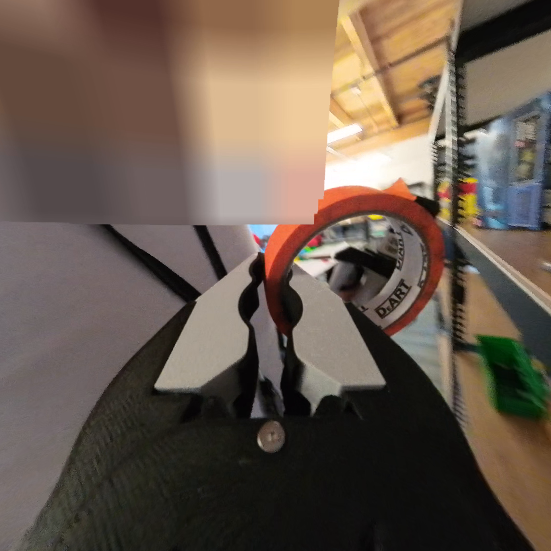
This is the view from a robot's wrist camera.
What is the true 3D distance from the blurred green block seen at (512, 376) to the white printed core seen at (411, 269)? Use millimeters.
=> 1018 millimeters.
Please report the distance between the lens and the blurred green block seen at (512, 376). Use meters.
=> 0.779 meters.
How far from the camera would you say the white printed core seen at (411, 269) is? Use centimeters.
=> 14.2 centimeters.
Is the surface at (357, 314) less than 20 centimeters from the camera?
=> Yes.
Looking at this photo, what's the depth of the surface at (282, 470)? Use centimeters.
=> 4.5 centimeters.
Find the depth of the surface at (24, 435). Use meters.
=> 0.130 meters.
